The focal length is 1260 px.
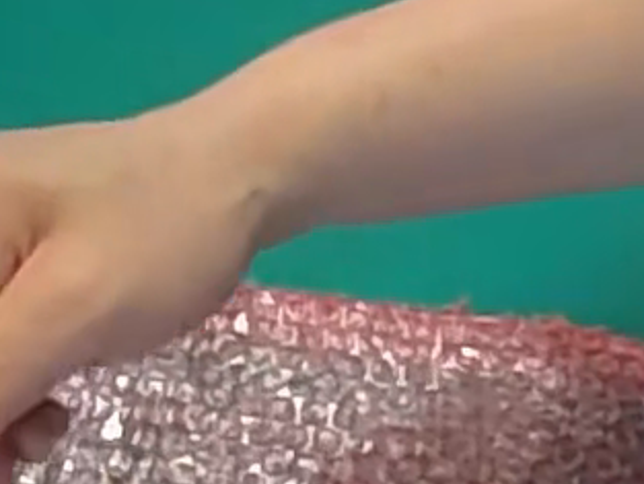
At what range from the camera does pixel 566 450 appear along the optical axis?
0.425 metres

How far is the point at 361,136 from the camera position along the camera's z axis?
11.37 inches

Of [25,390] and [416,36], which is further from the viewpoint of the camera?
[416,36]

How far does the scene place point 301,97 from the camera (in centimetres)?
28.8

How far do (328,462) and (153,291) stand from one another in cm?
19.4

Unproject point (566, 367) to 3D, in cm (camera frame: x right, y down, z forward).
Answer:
(8.4, 4.3, 44.7)

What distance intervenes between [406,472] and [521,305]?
8.0 cm

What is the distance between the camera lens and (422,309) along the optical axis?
1.524ft

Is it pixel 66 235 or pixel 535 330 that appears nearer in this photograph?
pixel 66 235

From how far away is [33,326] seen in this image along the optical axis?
0.802ft

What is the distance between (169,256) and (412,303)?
0.219 meters

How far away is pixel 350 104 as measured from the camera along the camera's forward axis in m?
0.288

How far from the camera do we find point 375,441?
436 millimetres

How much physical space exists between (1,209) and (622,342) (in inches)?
10.57

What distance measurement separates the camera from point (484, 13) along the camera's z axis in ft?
1.018

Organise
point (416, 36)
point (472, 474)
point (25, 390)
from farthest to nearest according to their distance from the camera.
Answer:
point (472, 474) → point (416, 36) → point (25, 390)

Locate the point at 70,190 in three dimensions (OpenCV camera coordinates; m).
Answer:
(-0.051, -0.010, 0.255)

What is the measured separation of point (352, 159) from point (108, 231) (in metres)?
0.064

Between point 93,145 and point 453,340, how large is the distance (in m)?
0.222

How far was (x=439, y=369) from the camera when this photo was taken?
451mm

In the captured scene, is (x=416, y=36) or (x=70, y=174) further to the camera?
(x=416, y=36)

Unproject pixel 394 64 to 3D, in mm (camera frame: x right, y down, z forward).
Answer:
(17, -42, 296)

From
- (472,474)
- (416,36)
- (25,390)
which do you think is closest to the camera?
(25,390)
